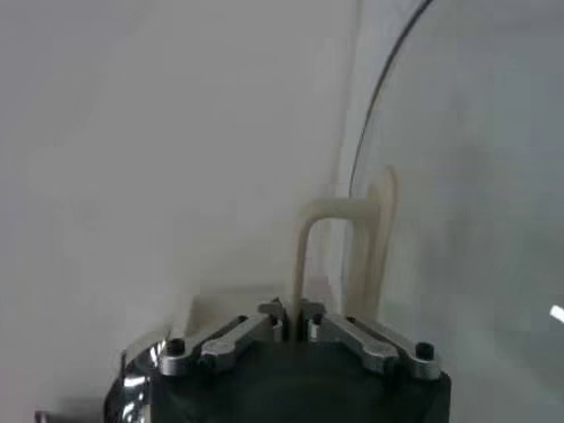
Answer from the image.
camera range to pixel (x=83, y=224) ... 20.8 in
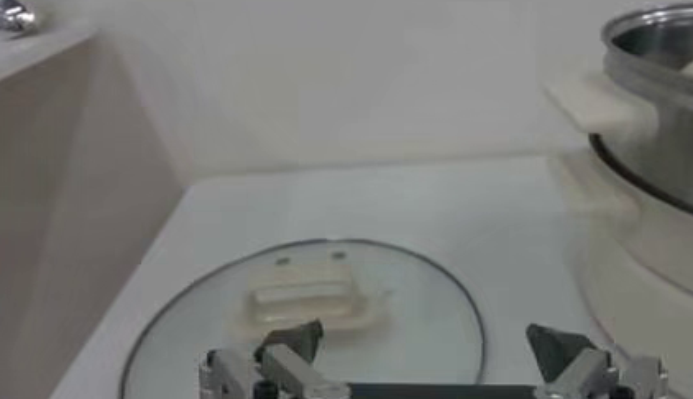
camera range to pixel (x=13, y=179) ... 30.2 in
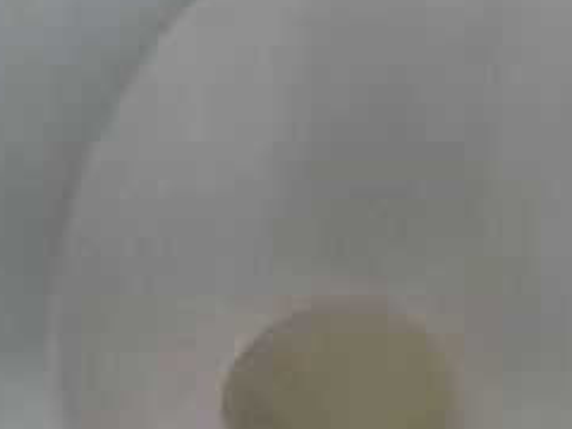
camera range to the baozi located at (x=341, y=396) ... 9.0 in
